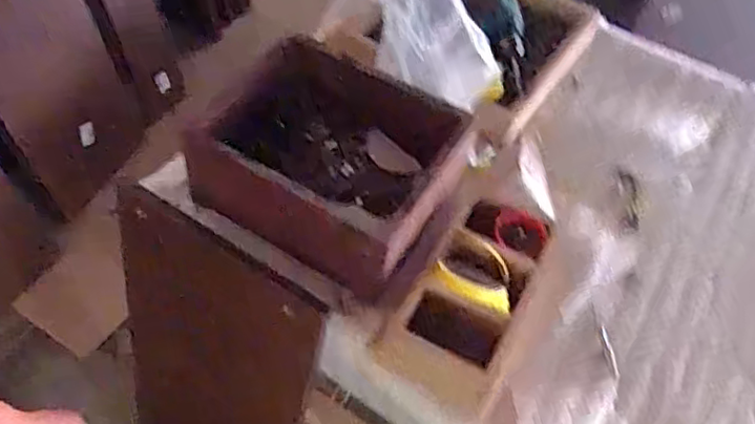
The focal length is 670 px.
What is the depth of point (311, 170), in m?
0.872
